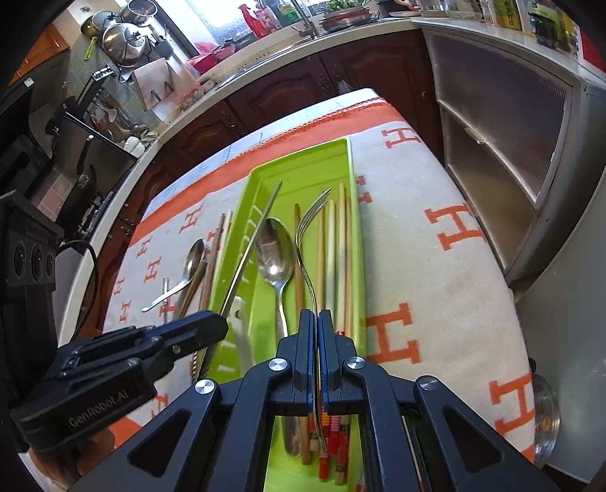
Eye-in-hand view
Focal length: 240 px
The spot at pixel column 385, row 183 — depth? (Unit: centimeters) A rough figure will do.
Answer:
roughly 22 cm
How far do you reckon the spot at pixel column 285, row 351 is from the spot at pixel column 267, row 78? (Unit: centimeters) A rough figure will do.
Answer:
roughly 85 cm
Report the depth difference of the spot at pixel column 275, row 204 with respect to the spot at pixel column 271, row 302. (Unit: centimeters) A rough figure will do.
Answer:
roughly 7 cm
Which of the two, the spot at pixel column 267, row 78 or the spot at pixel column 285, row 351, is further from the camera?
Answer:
the spot at pixel column 267, row 78
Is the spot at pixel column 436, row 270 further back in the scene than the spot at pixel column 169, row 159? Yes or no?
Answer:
no
